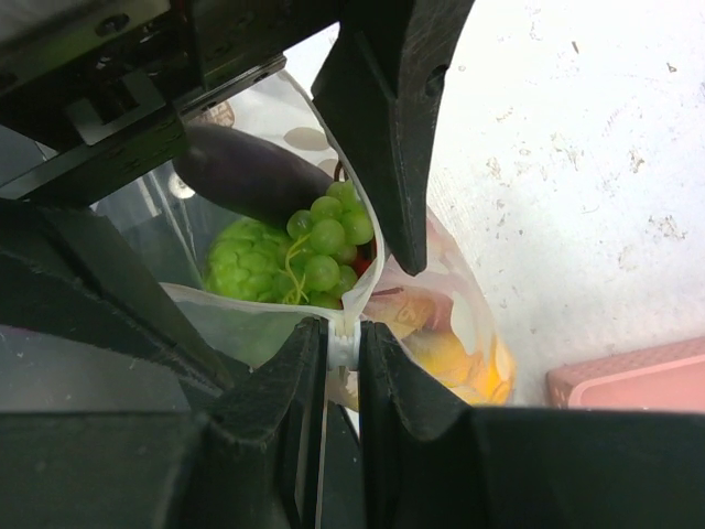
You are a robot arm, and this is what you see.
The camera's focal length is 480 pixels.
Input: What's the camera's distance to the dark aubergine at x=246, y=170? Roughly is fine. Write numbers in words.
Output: twenty-four centimetres
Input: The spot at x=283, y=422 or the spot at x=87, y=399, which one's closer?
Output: the spot at x=283, y=422
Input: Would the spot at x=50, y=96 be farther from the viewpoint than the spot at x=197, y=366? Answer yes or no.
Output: no
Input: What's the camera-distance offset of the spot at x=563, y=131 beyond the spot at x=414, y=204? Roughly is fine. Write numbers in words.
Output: thirty centimetres
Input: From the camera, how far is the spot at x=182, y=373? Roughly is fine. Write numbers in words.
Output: fourteen centimetres
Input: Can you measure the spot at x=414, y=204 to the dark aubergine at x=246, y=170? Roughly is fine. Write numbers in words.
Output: twelve centimetres
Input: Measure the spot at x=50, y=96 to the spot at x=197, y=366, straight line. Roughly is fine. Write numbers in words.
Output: eight centimetres
